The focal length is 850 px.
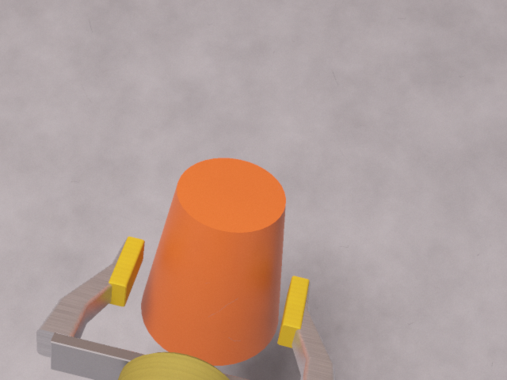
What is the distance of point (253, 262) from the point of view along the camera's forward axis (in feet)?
1.393

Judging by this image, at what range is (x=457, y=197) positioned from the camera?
2.431ft

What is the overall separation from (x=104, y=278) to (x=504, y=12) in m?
0.554

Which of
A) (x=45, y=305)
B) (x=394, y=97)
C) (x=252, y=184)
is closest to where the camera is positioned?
(x=252, y=184)

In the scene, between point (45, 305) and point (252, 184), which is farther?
point (45, 305)

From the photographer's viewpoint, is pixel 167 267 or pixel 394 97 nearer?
pixel 167 267

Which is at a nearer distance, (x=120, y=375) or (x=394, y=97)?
(x=120, y=375)

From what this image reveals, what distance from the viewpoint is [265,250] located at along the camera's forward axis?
0.425 m

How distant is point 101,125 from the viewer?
0.787 metres

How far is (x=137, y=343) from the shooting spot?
2.284ft

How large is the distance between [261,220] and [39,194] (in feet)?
1.287

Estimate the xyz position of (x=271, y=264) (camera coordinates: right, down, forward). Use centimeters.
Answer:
(0.9, 3.9, 43.6)

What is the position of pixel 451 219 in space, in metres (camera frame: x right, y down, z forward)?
(0.171, 0.026, 0.732)

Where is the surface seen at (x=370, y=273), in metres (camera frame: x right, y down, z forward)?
(0.098, 0.070, 0.714)

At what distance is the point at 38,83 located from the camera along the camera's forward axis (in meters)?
0.809

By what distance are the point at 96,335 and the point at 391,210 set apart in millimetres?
273

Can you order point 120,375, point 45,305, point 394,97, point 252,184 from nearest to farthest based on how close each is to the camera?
point 120,375
point 252,184
point 45,305
point 394,97

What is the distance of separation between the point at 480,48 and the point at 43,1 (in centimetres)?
43.3

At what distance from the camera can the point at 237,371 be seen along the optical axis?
68.3cm

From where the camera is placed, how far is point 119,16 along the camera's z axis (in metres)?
0.840

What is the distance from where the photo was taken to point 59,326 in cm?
39.6

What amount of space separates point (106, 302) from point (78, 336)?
0.086 ft

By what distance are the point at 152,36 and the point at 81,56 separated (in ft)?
0.233
